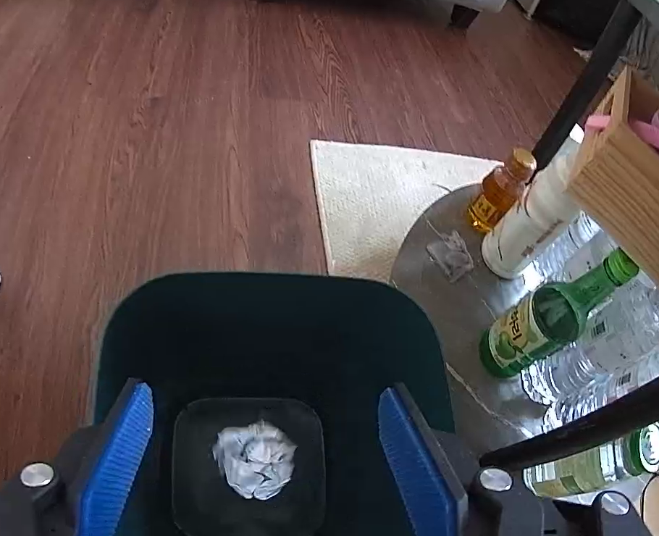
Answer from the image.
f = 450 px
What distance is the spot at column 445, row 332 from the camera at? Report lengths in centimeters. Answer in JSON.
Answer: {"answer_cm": 47.0}
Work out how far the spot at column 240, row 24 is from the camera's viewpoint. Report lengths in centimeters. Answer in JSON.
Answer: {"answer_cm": 91.0}
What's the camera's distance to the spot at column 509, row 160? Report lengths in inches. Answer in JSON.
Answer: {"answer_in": 18.8}
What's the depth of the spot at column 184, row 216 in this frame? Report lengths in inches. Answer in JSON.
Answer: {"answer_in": 24.6}
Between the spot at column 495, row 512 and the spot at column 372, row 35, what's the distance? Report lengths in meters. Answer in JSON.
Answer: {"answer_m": 1.109}
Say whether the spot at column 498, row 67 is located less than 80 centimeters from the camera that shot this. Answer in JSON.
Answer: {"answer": false}
